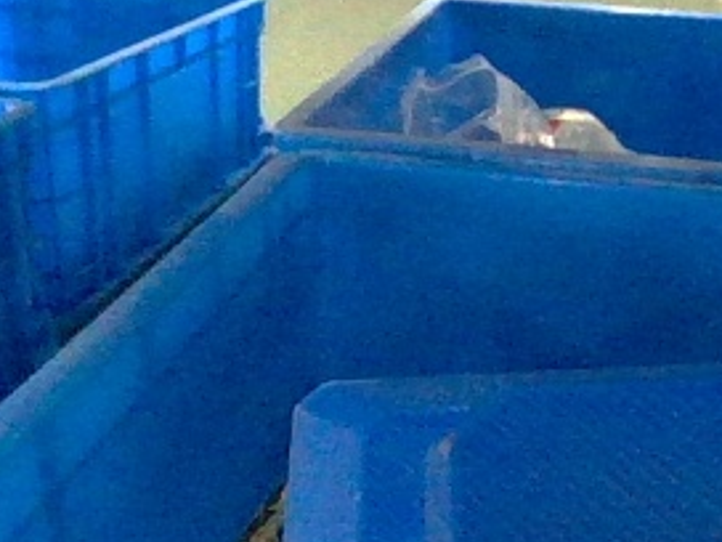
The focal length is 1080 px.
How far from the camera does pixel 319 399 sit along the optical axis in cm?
7.8

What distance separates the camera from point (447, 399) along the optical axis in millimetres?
73

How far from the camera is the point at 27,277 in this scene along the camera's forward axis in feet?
2.154

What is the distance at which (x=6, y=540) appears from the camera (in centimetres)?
31.2

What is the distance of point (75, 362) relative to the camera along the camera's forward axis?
35.3cm

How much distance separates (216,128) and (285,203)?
43.9 cm

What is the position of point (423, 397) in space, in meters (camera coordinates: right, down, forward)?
(0.004, 0.009, 0.075)

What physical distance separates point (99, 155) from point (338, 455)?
2.349ft

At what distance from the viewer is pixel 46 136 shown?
690 millimetres

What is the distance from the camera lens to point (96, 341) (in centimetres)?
36.8

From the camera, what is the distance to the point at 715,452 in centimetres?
6.8

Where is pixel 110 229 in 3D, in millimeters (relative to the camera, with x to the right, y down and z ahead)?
(-175, -29, 786)

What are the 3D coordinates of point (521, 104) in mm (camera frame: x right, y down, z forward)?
(119, -122, 785)

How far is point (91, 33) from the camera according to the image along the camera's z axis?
1.085m
